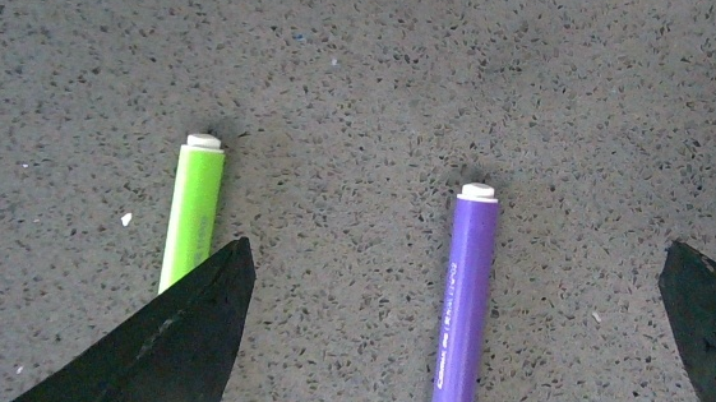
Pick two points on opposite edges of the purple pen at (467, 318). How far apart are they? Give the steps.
True size ~ 1.5 cm
Endpoints: (442, 316), (484, 321)
Size in the image = sqrt((484 - 442)**2 + (321 - 316)**2) = 42 px
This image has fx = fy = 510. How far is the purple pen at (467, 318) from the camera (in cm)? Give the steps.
Depth = focal length * true size / size in the image = 510 * 1.5 / 42 = 18.2 cm
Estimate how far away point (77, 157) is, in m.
0.195
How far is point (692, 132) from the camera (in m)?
0.194
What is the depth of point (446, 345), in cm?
18.4
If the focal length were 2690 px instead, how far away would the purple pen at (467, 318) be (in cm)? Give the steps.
Depth = focal length * true size / size in the image = 2690 * 1.5 / 42 = 96.1 cm
